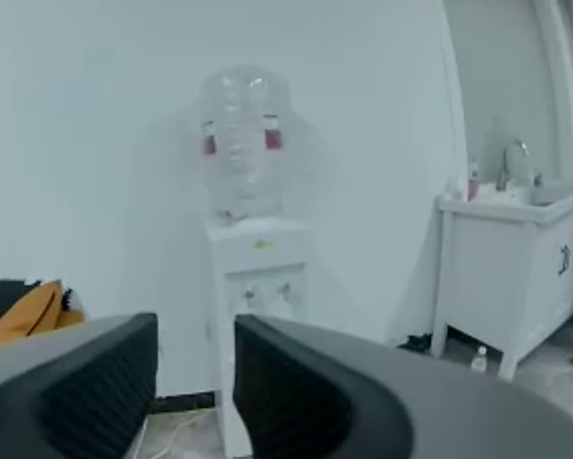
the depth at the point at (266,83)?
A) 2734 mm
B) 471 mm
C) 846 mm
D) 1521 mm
C)

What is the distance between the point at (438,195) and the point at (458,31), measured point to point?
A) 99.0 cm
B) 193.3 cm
A)

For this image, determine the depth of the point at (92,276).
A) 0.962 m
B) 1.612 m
A)

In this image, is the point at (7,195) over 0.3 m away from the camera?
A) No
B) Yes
B)

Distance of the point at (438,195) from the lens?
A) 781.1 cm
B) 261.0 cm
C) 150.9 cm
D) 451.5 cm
C)

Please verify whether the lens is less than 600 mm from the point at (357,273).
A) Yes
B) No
B)

